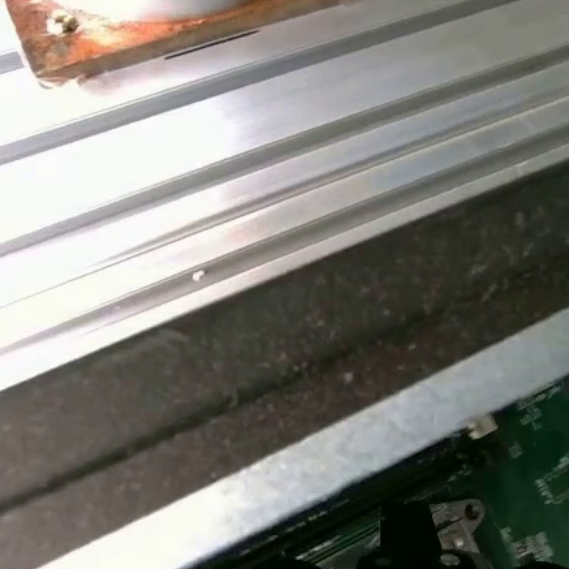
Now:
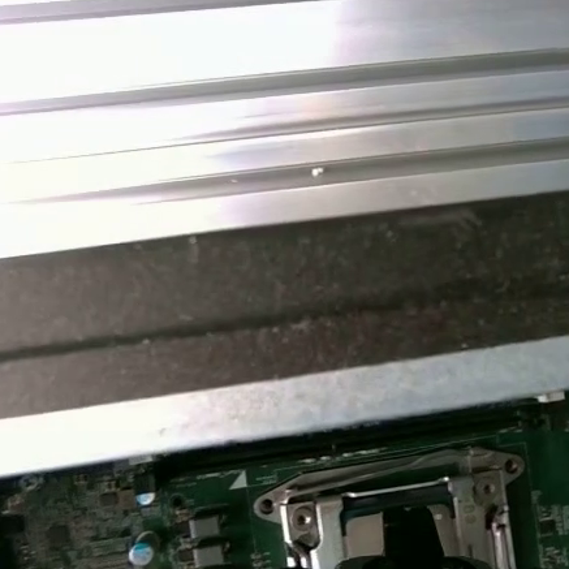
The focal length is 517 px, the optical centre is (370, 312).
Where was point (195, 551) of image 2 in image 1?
out of view
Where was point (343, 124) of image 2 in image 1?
[209, 222]
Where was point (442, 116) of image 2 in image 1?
[304, 189]
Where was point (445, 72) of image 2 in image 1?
[296, 148]
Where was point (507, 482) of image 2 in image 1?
[472, 530]
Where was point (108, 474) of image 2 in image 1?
out of view
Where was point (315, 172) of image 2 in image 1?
[196, 277]
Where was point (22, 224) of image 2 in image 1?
out of view
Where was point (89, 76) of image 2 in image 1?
out of view
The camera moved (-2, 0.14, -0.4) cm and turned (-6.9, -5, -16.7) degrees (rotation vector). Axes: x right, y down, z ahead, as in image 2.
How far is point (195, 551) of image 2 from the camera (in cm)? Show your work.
In image 1: out of view, so can't triangulate
Depth by eye ~ 18.1 cm
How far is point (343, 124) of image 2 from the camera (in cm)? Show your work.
In image 1: (209, 222)
Lens distortion: small
Corrected for the turn = (209, 222) rotated by (6.9, 5, 16.7) degrees = (294, 123)
Parallax in x = 294 - 343 = -49 px
Pixels from centre = 294 - 370 = -76 px
Depth = (focal length * move right - pixels from centre * move ahead) / parallax = (517 * (-2) - (-76) * (-0.4)) / (-49) = (-1034 - 30.4) / (-49) = -1064.4 / (-49) = 21.7 cm
